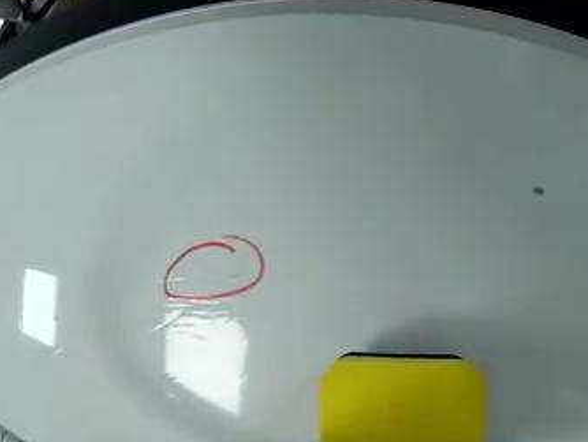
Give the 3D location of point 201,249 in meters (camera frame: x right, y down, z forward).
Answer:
(-0.042, 0.011, 0.165)

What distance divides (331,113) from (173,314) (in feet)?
0.373

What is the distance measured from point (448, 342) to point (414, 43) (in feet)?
0.456

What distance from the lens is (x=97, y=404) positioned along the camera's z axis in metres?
0.169

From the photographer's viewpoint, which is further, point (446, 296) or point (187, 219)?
point (187, 219)

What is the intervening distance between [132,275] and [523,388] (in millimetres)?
187

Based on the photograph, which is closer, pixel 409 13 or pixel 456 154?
pixel 456 154

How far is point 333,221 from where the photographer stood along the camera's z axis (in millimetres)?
151

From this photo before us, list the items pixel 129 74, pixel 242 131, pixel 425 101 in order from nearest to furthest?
pixel 425 101 → pixel 242 131 → pixel 129 74

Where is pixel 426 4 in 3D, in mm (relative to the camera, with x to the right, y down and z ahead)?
(59, -118, 164)

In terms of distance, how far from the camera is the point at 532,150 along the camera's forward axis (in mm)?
134

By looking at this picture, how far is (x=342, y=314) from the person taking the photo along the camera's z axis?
142 mm

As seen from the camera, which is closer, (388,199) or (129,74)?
(388,199)

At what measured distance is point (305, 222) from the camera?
0.154 metres

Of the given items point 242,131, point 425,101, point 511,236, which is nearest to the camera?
point 511,236

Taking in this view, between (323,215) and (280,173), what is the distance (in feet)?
0.090

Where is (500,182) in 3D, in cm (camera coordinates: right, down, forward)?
(8.3, -1.9, 13.5)

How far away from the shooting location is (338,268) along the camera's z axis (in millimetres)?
146

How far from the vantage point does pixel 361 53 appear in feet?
0.542

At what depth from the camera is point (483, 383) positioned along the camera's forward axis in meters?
0.083

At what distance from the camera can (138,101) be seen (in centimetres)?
19.8

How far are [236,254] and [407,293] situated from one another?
0.074 m

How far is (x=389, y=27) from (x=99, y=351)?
0.220 metres
